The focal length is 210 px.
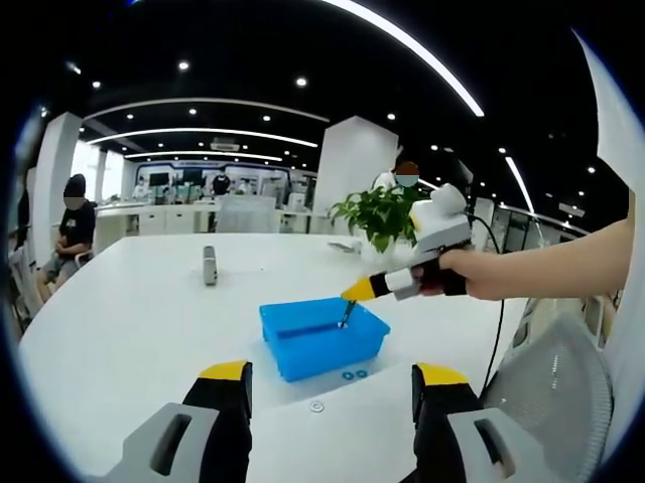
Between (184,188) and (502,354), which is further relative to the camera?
(184,188)

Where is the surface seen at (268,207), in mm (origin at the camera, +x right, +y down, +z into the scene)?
(-552, -457, 1705)

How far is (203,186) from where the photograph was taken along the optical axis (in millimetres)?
4257

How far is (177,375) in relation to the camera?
18.7cm

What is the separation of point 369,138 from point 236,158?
11.204 ft

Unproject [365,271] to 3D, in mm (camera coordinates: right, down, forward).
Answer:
(111, 34, 739)

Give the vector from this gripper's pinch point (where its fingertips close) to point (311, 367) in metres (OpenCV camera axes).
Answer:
(-0.030, 0.073, 0.123)

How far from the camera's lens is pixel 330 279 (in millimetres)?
615

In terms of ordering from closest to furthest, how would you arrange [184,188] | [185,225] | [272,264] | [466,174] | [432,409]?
[432,409] < [272,264] < [466,174] < [185,225] < [184,188]

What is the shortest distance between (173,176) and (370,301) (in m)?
5.667

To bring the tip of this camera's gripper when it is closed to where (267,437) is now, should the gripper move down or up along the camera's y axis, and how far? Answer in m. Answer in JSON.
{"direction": "down", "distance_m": 0.118}

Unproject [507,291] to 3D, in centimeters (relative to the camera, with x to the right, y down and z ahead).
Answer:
(19.6, 3.4, 17.9)

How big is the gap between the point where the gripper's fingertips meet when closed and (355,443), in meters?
0.137

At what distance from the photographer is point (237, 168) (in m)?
4.512

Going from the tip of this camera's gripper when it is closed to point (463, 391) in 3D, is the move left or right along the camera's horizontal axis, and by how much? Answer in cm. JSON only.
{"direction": "right", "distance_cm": 5.3}

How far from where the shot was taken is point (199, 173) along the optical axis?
13.560ft

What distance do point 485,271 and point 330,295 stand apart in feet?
1.216

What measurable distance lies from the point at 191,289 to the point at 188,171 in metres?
5.347

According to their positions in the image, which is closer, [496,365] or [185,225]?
[496,365]

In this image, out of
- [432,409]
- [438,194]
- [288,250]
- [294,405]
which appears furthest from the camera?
[288,250]

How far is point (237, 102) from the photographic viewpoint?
268.5cm

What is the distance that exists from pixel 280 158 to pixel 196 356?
543.1 centimetres

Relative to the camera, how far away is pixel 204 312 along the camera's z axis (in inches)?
13.32

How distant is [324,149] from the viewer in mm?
3444

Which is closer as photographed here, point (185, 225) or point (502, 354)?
point (502, 354)

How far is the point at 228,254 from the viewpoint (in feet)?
2.288

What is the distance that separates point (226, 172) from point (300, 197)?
2.430 metres
